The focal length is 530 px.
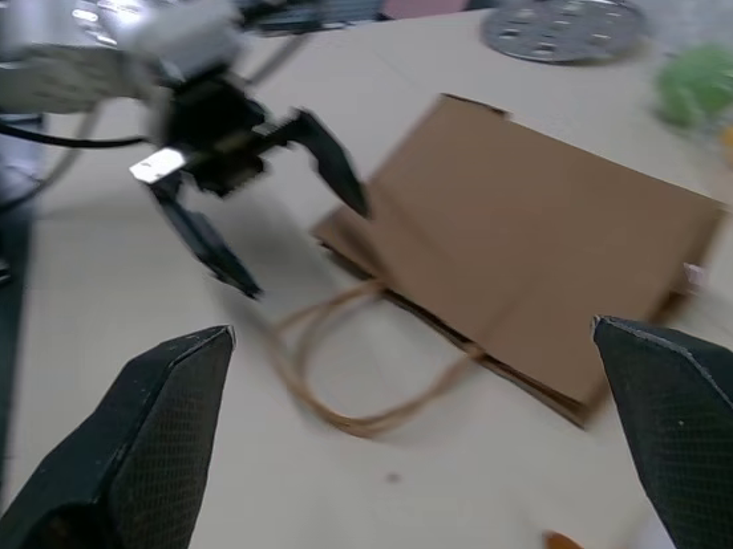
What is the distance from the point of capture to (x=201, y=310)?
1.053 feet

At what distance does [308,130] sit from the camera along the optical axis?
29.8cm

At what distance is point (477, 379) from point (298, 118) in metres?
0.18

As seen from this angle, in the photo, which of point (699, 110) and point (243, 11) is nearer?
point (243, 11)

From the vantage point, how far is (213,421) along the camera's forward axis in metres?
0.09

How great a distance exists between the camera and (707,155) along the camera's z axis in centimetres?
47.7

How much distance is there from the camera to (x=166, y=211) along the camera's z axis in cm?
27.4

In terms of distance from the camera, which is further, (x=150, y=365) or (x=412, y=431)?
(x=412, y=431)

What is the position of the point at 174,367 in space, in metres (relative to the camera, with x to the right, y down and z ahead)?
(-0.028, 0.014, 0.075)

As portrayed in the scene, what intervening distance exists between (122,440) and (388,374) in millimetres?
234

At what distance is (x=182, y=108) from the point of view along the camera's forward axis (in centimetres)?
26.6

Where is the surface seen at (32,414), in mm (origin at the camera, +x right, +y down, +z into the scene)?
(-178, 75, 274)

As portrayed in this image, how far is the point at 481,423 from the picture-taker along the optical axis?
0.875ft

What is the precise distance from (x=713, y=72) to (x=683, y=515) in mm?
540

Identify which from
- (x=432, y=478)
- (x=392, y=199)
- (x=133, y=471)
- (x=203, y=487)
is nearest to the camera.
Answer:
(x=133, y=471)

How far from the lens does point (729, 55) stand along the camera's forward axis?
48.8 cm

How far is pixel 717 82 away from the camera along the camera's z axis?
0.48 m

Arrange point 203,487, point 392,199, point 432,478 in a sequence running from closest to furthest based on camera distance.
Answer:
point 203,487
point 432,478
point 392,199

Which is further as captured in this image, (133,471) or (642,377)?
(642,377)

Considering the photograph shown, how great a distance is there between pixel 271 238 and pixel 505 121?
7.98 inches

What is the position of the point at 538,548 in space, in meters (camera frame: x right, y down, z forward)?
(0.073, 0.117, 0.218)

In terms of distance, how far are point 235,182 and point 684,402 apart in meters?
0.27

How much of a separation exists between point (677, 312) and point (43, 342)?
38.6 cm
